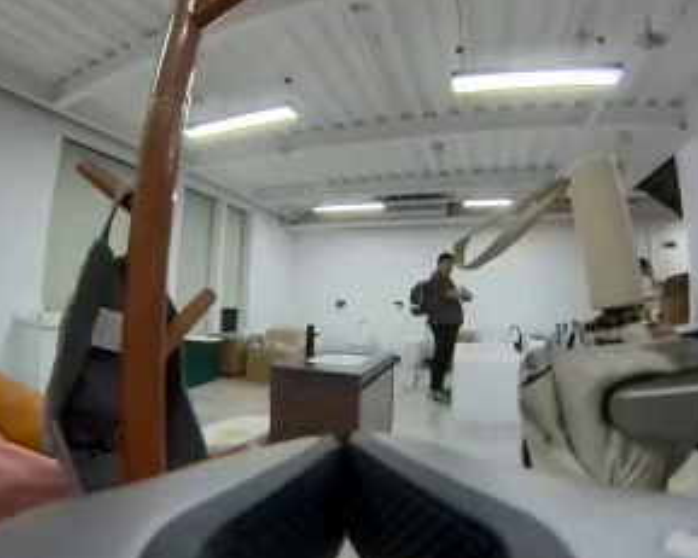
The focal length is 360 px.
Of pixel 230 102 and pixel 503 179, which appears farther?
pixel 503 179

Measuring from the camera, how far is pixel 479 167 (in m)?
4.367

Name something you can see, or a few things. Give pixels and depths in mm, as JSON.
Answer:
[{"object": "coat stand", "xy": [167, 206], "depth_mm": 251}]

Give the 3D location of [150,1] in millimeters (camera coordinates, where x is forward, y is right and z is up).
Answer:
(1703, -1211, 1713)

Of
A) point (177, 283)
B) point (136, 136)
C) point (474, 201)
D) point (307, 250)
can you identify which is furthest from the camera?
point (307, 250)

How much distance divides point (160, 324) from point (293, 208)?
4.909m

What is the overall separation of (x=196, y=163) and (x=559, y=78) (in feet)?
12.323

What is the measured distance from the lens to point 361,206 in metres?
4.782

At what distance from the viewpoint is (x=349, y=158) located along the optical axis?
416.0 cm

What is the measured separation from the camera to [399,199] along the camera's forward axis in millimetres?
4831

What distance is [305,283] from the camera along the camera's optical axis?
17.201ft

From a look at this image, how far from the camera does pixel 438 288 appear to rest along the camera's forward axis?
146.58 inches

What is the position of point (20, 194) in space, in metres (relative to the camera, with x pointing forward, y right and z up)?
(2.337, -2.749, 0.683)

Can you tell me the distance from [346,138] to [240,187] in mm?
1991

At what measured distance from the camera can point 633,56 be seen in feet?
6.662

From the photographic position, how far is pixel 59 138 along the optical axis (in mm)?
2628

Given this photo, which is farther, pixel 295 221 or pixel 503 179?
pixel 295 221

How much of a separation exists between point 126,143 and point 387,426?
3.714 meters
